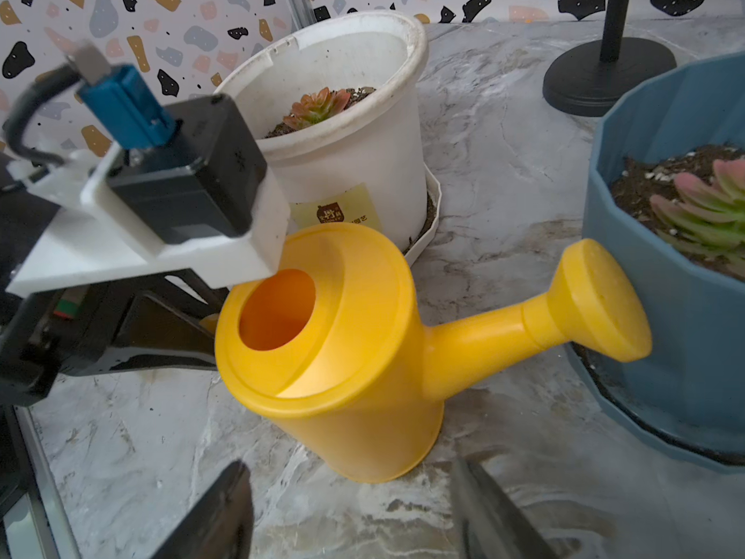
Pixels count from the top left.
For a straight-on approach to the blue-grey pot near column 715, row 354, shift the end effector 13cm to the right and 1cm up.
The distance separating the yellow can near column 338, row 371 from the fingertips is 5cm.
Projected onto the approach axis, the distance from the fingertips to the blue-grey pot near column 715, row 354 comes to 4cm.
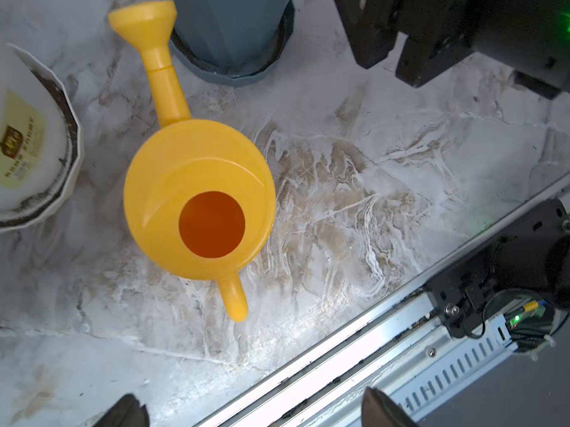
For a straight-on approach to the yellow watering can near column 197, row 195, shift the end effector 3cm to the left and 4cm up.
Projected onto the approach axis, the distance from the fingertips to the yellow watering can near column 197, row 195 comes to 10cm.
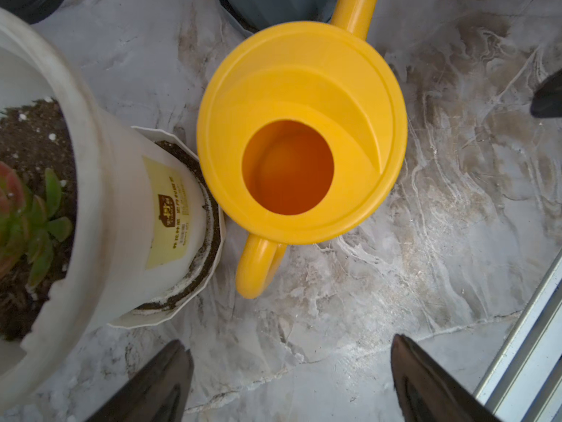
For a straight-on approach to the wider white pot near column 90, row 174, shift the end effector 7cm to the left and 6cm up.
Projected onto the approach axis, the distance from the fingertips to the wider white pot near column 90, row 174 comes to 2cm.
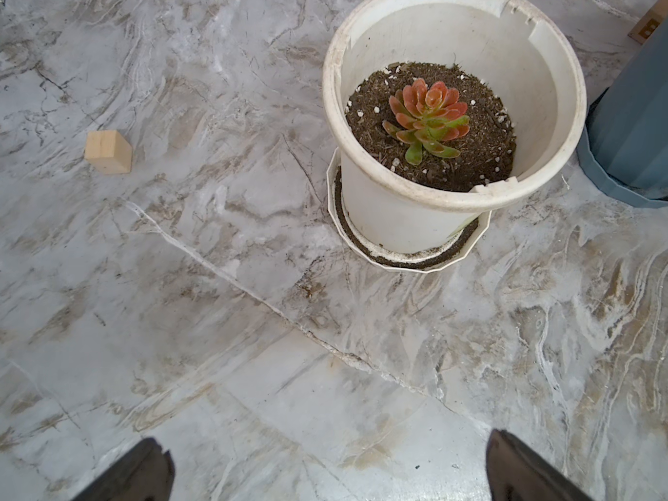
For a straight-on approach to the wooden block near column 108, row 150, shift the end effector 22cm to the left and 4cm up.
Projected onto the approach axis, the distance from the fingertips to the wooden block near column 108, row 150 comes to 28cm.
